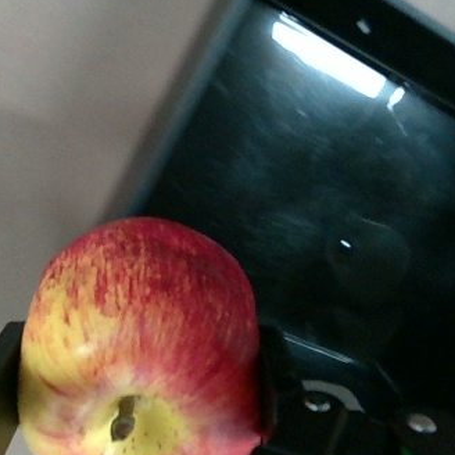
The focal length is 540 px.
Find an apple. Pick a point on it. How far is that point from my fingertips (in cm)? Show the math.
Where the fingertips would meet: at (142, 367), depth ≈ 16.4 cm
Apple: at (140, 359), depth ≈ 12.8 cm
Forward = object depth − fingertip depth = 12.8 − 16.4 = -3.6 cm
Right of the fingertips ≈ 0.2 cm
Down from the fingertips ≈ -1.5 cm
Total distance = √(forward² + right² + down²) = √((-3.6)² + 0.2² + (-1.5)²) = 3.9 cm
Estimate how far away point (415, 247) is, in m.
0.352
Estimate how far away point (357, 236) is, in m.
0.344
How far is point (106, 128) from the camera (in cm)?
30.7
